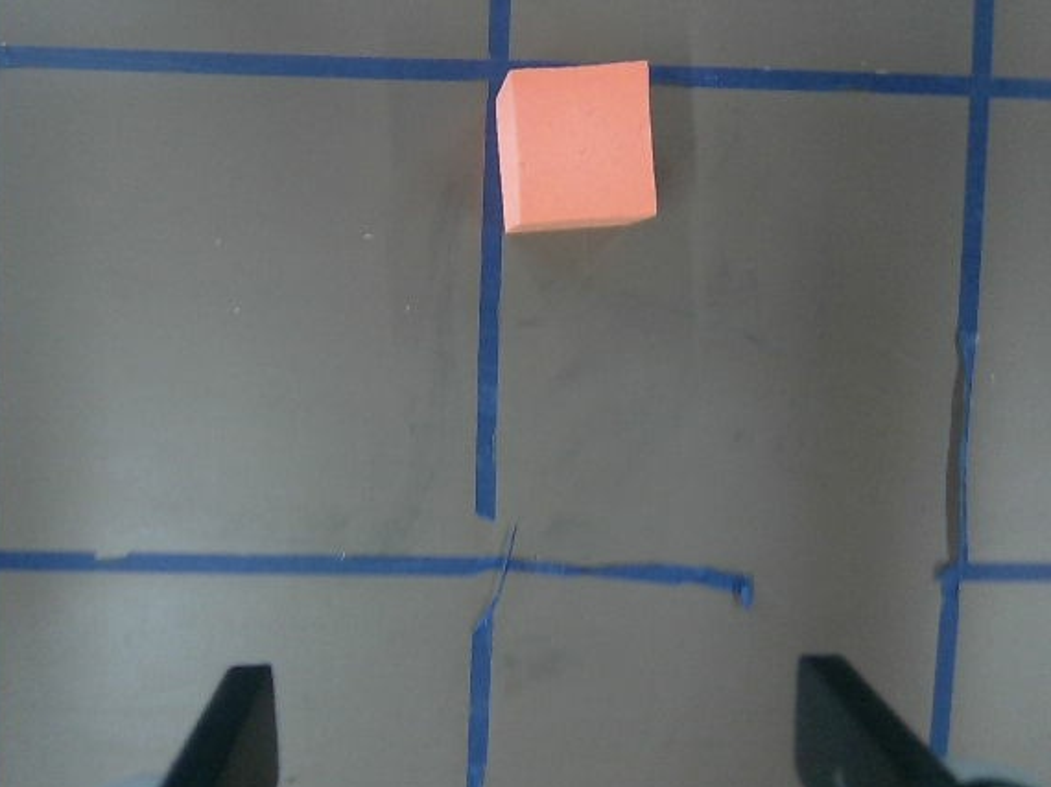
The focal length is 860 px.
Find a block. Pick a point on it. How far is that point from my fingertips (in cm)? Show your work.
Where the fingertips would meet: pixel (530, 680), depth: about 16.0 cm
Block: pixel (570, 124), depth: about 35.0 cm
Ahead = object depth - fingertip depth = 35.0 - 16.0 = 19.0 cm
Right of the fingertips: about 3.1 cm
Down from the fingertips: about -15.9 cm
Distance = sqrt(ahead^2 + right^2 + down^2) = sqrt(19.0^2 + 3.1^2 + (-15.9)^2) = 25.0 cm
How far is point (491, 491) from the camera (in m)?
0.42
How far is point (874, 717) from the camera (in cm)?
12.2
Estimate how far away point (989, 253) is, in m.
0.42
